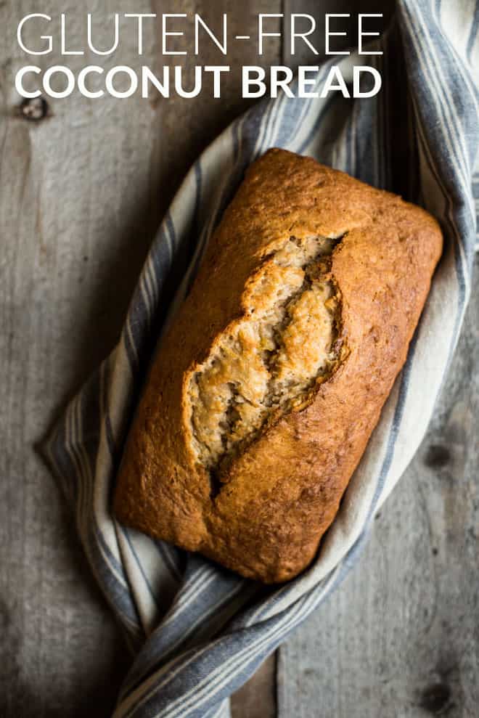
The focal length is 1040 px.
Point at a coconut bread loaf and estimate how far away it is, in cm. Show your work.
Position in the image: (277, 367)
Edges: (196, 550), (358, 181)
Size in pixels = sqrt((358 - 196)^2 + (550 - 181)^2) = 403 px
True size: about 21.5 cm
Distance from the camera = focal length * true size / size in pixels = 1040 * 21.5 / 403 = 55.5 cm
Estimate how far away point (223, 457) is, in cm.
55.8
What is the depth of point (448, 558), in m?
0.664
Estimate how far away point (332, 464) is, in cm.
55.7
